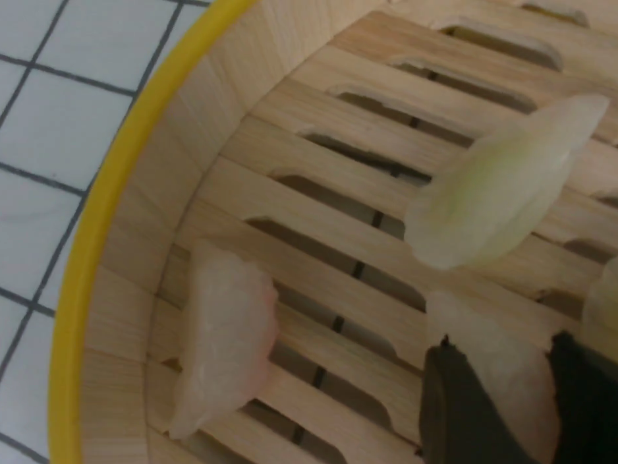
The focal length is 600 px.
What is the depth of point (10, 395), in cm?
19.2
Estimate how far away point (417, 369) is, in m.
0.135
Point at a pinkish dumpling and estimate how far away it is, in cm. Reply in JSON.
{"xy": [229, 310], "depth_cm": 13.9}
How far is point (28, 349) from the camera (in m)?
0.194
